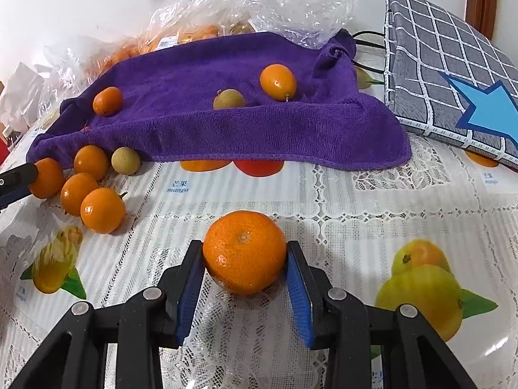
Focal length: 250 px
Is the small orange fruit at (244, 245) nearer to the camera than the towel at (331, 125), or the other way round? The small orange fruit.
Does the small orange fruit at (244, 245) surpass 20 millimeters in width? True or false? True.
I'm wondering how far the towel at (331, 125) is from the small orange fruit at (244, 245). 9.3 centimeters.
